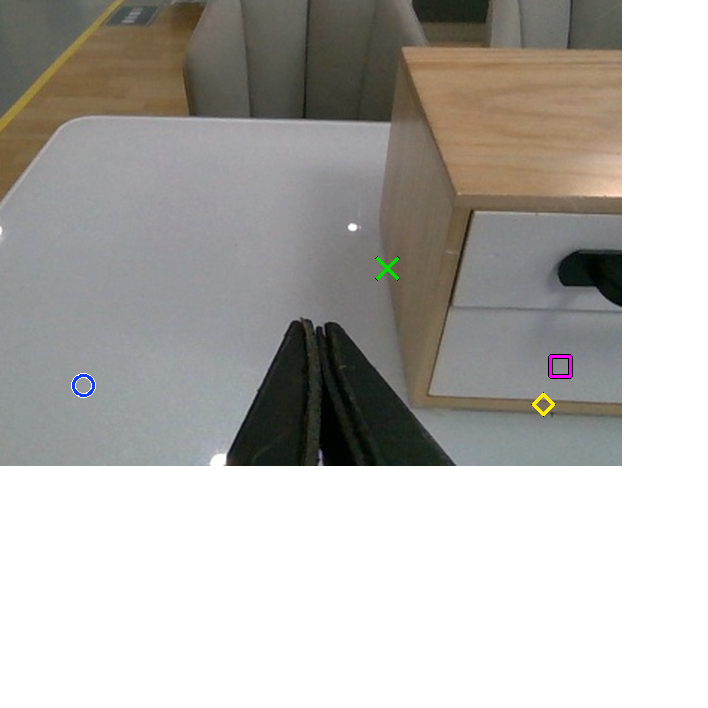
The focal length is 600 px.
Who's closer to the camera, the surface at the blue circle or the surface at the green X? The surface at the blue circle
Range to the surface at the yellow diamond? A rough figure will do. Roughly 486 millimeters
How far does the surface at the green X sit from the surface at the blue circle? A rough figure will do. Roughly 316 millimeters
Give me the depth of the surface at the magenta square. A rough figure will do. Roughly 458 millimeters
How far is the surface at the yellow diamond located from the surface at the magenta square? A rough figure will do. Roughly 45 millimeters
